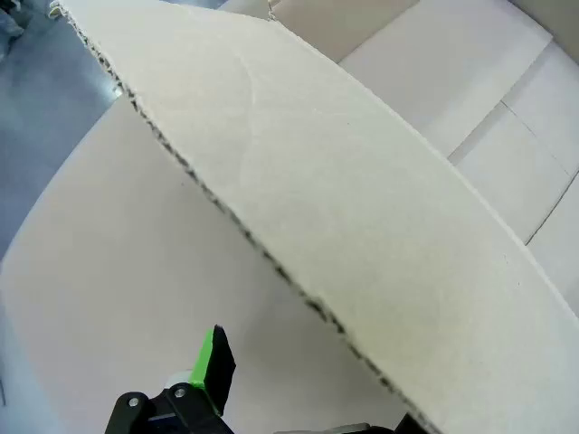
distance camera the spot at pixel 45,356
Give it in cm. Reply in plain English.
In camera coordinates, the spot at pixel 45,356 has a depth of 24.2 centimeters.
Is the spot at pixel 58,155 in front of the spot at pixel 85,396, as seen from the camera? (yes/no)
No.
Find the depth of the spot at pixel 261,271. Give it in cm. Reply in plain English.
In this image, the depth of the spot at pixel 261,271 is roughly 24.3 centimeters.
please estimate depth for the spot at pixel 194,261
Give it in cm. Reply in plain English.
Relative to the camera, the spot at pixel 194,261 sits at a depth of 24.9 centimeters.
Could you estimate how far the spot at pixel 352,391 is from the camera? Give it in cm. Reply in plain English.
Relative to the camera, the spot at pixel 352,391 sits at a depth of 22.0 centimeters.
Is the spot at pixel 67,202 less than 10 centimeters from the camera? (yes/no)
No.
